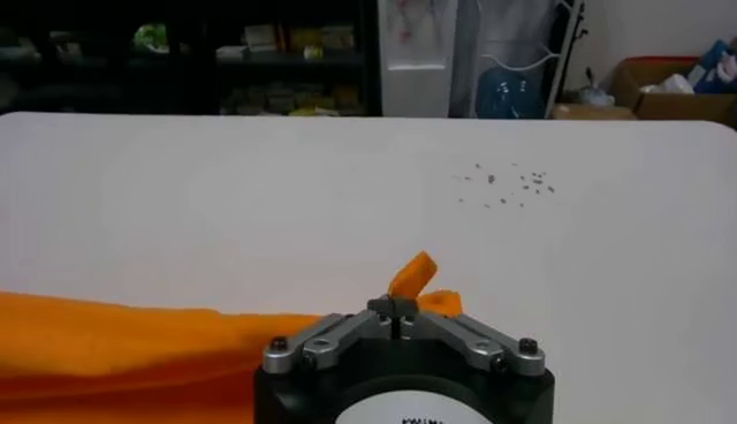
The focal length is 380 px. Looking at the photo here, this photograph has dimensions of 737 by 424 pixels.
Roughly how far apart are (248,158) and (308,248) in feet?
0.681

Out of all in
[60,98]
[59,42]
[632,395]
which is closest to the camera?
[632,395]

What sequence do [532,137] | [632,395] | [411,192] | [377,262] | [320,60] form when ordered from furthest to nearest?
[320,60], [532,137], [411,192], [377,262], [632,395]

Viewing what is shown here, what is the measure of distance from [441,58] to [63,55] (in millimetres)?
1824

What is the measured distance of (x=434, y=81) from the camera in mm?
1593

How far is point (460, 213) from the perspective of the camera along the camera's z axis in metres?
0.426

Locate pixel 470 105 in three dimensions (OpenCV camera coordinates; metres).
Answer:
(0.433, -0.479, 1.671)

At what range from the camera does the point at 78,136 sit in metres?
0.616

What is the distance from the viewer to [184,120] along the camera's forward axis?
2.070 ft

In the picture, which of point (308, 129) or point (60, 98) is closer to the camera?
point (308, 129)

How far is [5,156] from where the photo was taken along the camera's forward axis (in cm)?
58.3

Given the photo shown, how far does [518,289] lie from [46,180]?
634 millimetres

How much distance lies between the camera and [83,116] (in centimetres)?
66.5

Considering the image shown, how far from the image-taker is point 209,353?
25.3 centimetres

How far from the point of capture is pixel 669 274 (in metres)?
0.349

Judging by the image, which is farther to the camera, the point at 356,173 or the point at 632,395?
the point at 356,173

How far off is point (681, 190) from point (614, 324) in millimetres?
226

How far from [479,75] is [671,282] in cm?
143.9

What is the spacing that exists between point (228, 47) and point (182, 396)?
6.086 ft

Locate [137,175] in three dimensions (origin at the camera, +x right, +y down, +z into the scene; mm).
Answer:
(-328, -53, 522)

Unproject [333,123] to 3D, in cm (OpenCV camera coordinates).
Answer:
(-6.2, -14.1, 59.2)

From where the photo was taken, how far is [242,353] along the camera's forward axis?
0.836 ft

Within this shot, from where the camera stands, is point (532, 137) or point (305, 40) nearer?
point (532, 137)
